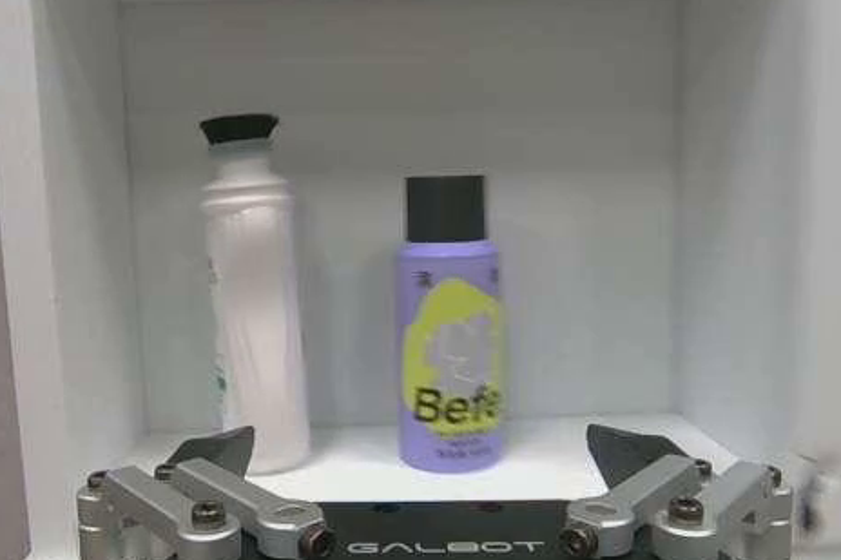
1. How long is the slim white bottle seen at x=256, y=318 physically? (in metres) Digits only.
0.146
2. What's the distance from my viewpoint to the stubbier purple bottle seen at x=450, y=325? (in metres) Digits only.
0.286
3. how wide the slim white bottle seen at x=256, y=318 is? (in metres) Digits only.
0.035
